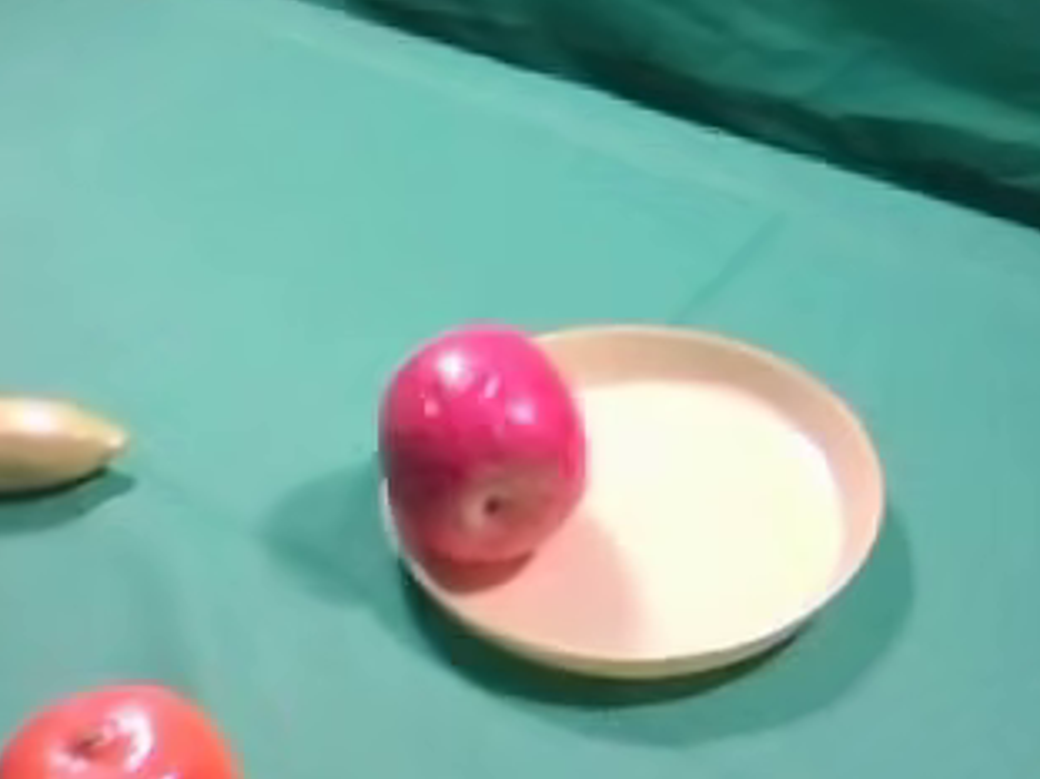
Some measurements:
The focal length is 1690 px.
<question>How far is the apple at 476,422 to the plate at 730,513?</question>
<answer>That's roughly 12.1 centimetres.</answer>
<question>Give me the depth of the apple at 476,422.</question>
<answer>Somewhere near 56.8 centimetres.</answer>
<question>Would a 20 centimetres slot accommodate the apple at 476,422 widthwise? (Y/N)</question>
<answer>Y</answer>
